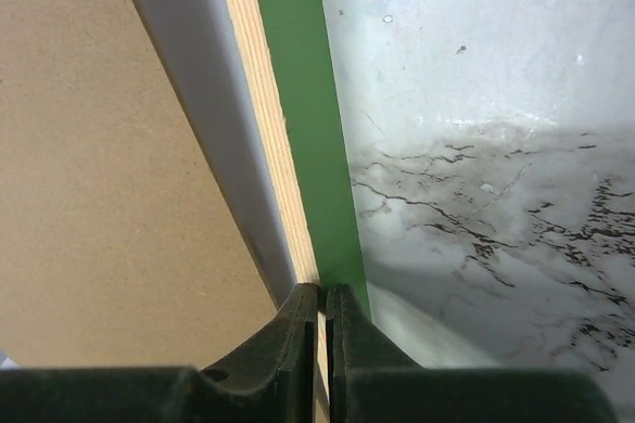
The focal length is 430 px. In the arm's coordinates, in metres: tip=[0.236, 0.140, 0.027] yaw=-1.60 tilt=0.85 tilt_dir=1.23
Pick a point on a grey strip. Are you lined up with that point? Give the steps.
Grey strip: pixel (200, 93)
Spot straight below the gripper: (358, 272)
Offset right in the picture: about -0.070 m
Offset up in the picture: about 0.054 m
Picture right, in the arm's axes = (cos(yaw), sin(yaw)) = (cos(-1.60), sin(-1.60)) = (-0.029, -1.000)
Picture up, in the arm's axes = (-sin(yaw), cos(yaw)) = (1.000, -0.029)
Move = offset right * picture right + offset up * picture up = -0.070 * (-0.029, -1.000) + 0.054 * (1.000, -0.029) = (0.056, 0.068) m
Goal = tip + move = (0.236, 0.140) + (0.056, 0.068) = (0.292, 0.208) m
Length of the move = sqrt(0.056^2 + 0.068^2) = 0.088 m
Lined up (within 0.02 m)? 0.088 >= 0.02, so no
